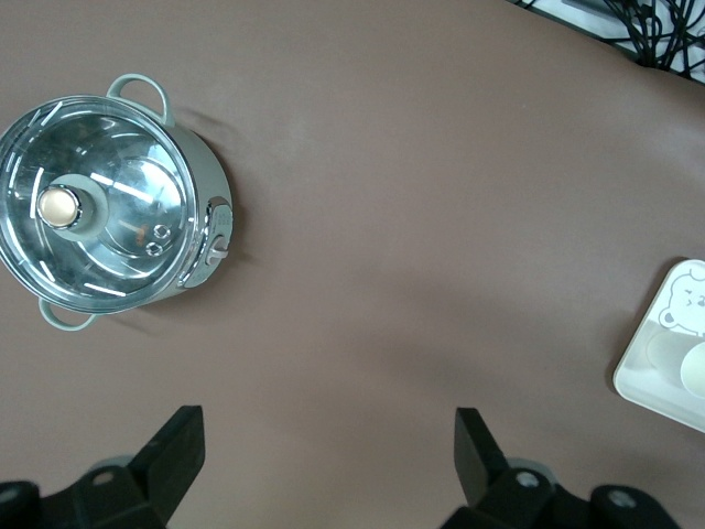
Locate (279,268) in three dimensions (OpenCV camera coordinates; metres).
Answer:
(-0.110, -0.001, 0.615)

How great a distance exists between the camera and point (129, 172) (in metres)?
0.560

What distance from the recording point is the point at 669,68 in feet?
1.880

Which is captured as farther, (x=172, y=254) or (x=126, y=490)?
(x=172, y=254)

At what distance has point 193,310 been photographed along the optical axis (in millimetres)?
626

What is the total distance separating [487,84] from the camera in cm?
57.9

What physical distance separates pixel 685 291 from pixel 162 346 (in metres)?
0.764

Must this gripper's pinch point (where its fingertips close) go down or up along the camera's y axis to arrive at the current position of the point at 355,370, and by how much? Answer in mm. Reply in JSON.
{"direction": "down", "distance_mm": 88}

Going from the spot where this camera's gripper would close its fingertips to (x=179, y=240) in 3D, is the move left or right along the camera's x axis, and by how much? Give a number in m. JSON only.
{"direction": "left", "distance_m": 0.203}

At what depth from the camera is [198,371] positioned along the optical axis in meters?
0.636

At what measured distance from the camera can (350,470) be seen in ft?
2.132

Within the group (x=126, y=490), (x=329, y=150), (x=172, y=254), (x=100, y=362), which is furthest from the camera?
(x=100, y=362)

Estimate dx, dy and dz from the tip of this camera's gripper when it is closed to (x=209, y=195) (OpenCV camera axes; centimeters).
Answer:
(-16.2, -14.9, 33.9)

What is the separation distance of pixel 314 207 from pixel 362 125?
0.132m

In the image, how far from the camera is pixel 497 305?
61.6cm

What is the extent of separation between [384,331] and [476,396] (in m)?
0.169

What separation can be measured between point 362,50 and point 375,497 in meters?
0.655

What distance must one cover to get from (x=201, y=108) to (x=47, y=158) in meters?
0.197

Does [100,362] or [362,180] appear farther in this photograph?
[100,362]

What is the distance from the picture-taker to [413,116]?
586 millimetres

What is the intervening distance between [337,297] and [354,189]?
155mm

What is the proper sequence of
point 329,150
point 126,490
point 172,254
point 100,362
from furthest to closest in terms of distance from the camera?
1. point 100,362
2. point 329,150
3. point 172,254
4. point 126,490

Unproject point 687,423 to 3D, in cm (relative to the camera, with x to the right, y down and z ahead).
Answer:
(49.0, 22.8, 62.5)

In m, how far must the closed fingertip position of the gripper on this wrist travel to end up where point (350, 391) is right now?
0.486

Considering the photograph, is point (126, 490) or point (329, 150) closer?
point (126, 490)

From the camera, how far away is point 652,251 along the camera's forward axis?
0.602 m

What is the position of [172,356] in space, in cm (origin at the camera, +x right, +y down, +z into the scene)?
(-27.4, 13.0, 63.4)
